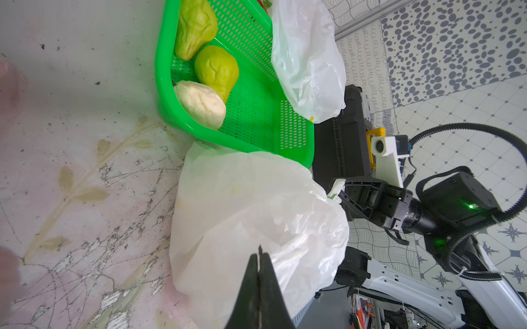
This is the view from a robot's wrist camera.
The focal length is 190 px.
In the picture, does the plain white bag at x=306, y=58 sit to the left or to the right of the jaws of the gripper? right
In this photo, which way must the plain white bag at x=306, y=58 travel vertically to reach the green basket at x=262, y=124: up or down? down
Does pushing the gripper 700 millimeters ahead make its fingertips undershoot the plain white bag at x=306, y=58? nope
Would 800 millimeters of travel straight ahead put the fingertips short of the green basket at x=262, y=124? nope
